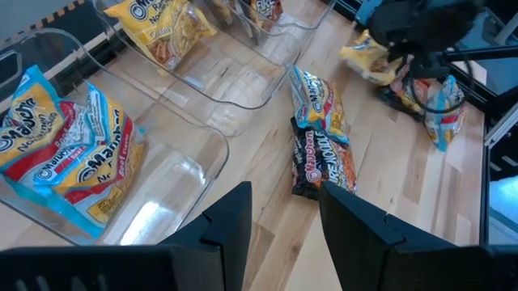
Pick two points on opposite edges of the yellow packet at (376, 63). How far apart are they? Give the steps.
Real span: about 10.9 cm
Edge pixels: (354, 45), (394, 78)
Apparent span = sqrt((394 - 354)^2 + (78 - 45)^2) = 52 px
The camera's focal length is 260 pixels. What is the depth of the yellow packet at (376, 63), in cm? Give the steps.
Depth = focal length * real span / apparent span = 260 * 10.9 / 52 = 54.5 cm
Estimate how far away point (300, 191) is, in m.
0.386
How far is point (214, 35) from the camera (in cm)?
50.0
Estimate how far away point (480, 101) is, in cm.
67.4
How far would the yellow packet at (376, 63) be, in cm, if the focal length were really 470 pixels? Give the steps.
Depth = focal length * real span / apparent span = 470 * 10.9 / 52 = 98.5 cm
